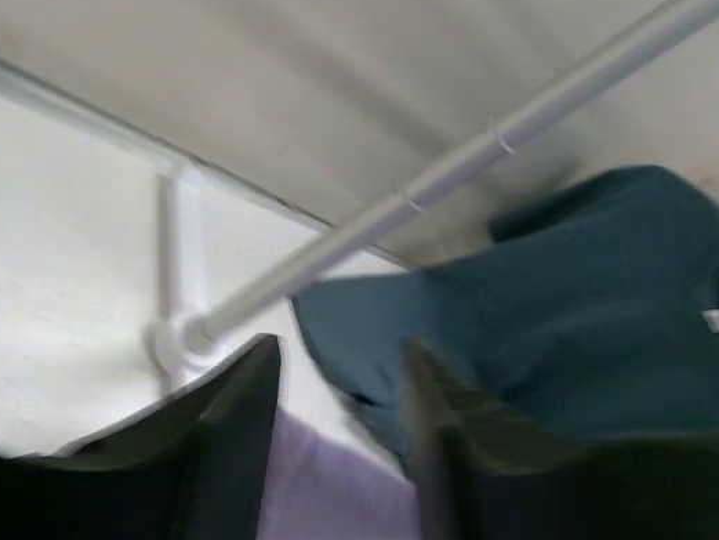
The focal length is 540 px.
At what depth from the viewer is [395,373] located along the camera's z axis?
62.7 centimetres

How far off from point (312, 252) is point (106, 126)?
292mm

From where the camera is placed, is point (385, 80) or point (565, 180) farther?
point (565, 180)

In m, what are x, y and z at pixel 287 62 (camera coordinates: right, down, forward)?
(-0.071, -0.203, 0.533)

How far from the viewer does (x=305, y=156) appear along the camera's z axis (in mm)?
646

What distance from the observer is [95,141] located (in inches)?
19.77

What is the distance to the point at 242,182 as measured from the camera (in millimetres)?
635

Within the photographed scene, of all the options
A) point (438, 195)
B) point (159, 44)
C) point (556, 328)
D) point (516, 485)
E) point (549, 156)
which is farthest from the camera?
point (549, 156)

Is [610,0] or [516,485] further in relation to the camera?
[610,0]

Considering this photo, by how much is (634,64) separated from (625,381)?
1.501 feet

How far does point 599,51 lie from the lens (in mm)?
264

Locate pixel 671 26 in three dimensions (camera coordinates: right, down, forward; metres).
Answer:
(0.143, -0.111, 0.248)

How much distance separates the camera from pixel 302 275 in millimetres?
375

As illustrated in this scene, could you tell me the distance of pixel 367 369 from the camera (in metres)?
0.606

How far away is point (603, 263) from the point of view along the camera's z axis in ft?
2.204

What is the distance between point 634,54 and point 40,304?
41.1cm

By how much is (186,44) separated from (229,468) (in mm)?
491

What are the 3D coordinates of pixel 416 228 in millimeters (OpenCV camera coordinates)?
(84, -61, 808)

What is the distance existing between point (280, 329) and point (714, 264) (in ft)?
1.572

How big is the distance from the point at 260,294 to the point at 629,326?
0.457 metres

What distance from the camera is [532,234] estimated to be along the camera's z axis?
0.745 metres

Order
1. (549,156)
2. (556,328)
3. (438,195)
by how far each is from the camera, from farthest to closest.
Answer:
(549,156) → (556,328) → (438,195)

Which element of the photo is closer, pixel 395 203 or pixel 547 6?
pixel 395 203
